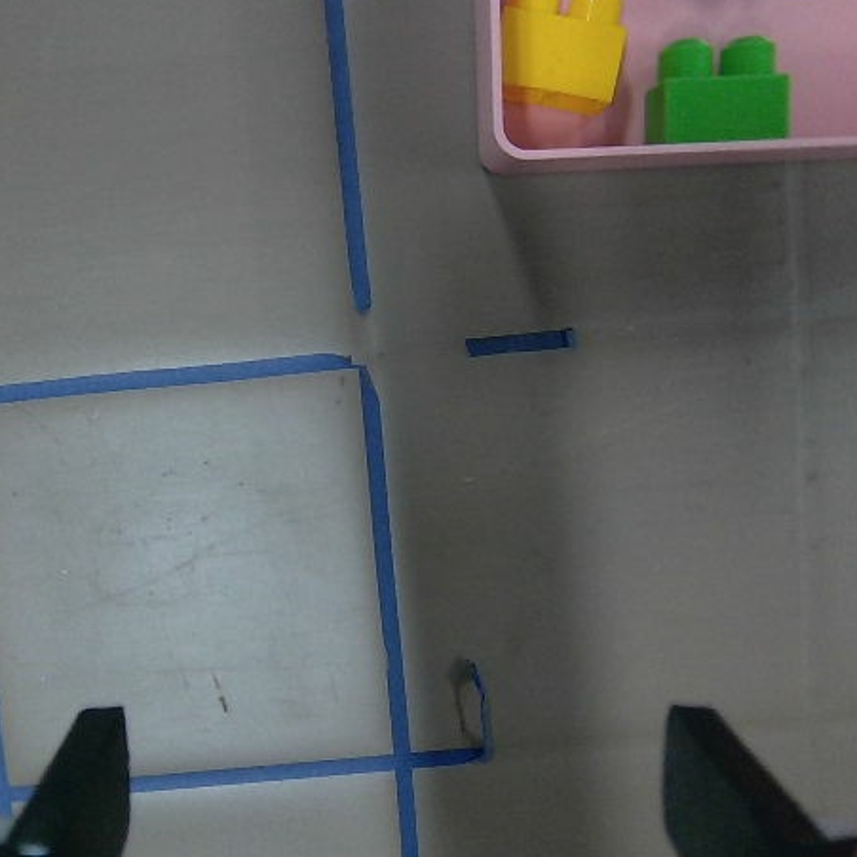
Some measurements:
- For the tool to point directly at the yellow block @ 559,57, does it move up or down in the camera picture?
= up
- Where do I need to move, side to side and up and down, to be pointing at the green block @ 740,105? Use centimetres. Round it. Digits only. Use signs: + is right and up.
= +19, +18
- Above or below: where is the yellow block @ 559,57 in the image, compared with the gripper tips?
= above
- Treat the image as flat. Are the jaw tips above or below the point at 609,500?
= below
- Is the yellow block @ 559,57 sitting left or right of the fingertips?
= right
